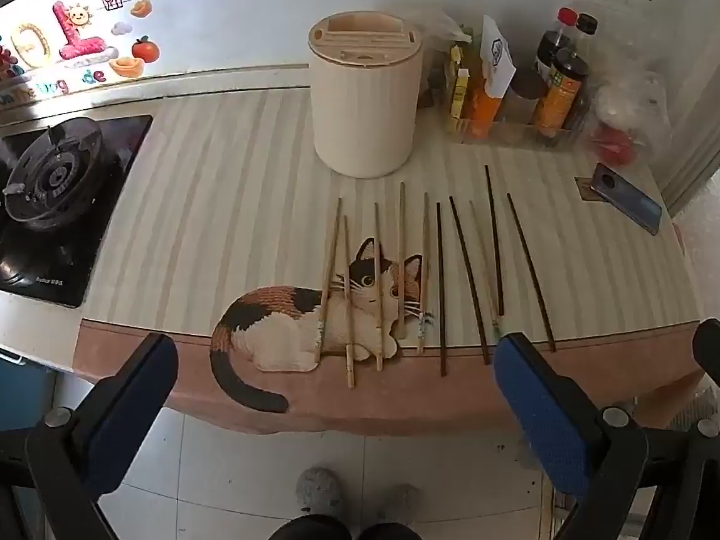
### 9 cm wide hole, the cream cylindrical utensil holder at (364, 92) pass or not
No

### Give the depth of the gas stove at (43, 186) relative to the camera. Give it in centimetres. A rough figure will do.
49 cm

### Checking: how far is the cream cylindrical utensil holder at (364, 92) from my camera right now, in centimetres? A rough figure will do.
44 cm

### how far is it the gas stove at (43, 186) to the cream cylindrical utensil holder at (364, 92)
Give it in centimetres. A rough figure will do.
55 cm

